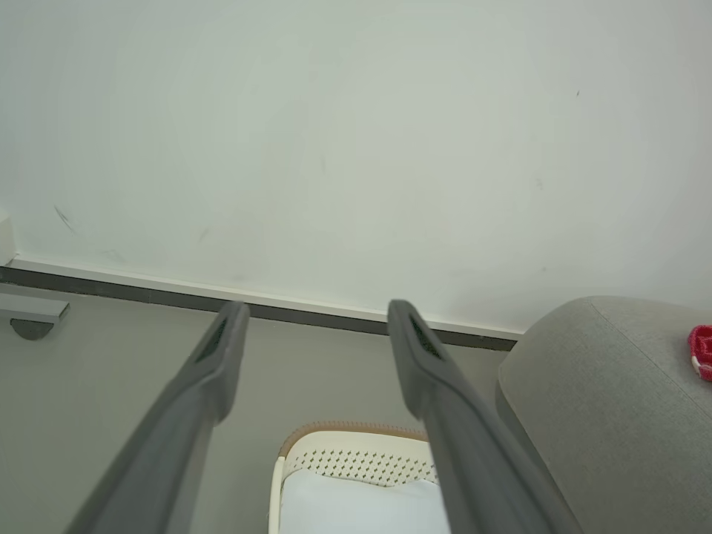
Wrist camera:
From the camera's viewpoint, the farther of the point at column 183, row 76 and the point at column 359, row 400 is the point at column 359, row 400.
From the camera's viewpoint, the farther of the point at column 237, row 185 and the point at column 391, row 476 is the point at column 237, row 185.
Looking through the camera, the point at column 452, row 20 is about 58.9 cm away.
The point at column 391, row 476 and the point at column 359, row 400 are 19.3 cm apart.
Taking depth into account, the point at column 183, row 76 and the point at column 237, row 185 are 19.4 cm apart.
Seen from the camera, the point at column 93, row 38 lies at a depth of 49.9 cm.
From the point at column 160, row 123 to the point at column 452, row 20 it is 49.8 cm.
